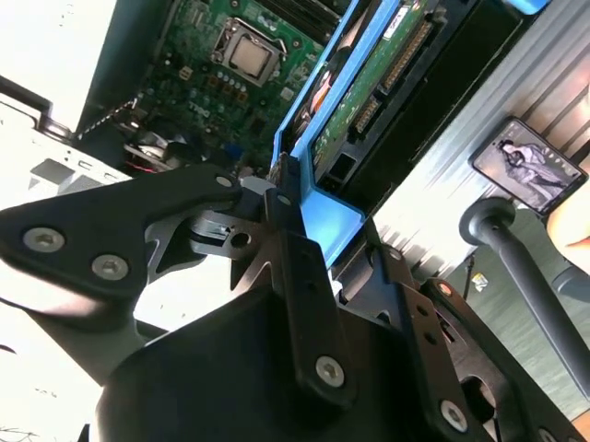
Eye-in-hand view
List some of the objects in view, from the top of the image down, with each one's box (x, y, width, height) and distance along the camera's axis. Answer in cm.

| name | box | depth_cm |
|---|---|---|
| green circuit board | [138, 0, 186, 168] | 41.1 |
| green circuit board | [313, 0, 117, 178] | 11.3 |
| black metal rod | [478, 218, 112, 181] | 46.1 |

